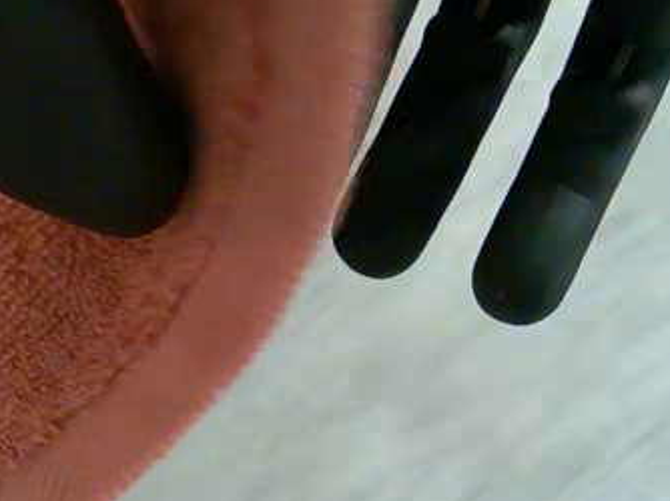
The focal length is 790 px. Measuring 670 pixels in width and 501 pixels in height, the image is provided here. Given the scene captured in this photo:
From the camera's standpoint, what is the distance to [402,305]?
1.958ft

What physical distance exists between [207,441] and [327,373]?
0.099m

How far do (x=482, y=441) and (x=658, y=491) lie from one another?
0.520 feet

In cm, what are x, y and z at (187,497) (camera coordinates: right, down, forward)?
(-10.0, 16.8, 52.1)

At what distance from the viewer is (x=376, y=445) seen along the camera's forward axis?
22.41 inches

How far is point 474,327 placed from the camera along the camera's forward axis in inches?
24.12

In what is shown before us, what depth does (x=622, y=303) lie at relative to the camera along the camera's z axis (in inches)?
25.86

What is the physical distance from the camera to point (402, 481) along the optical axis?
571 millimetres

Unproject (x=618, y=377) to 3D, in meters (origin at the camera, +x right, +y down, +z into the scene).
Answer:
(0.226, 0.102, 0.643)

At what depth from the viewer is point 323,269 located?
0.586 m

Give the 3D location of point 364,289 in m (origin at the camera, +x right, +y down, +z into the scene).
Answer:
(0.021, 0.030, 0.591)

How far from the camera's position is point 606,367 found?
2.105ft

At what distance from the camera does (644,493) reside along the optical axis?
0.629 meters

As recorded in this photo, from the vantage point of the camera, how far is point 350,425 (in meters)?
0.566
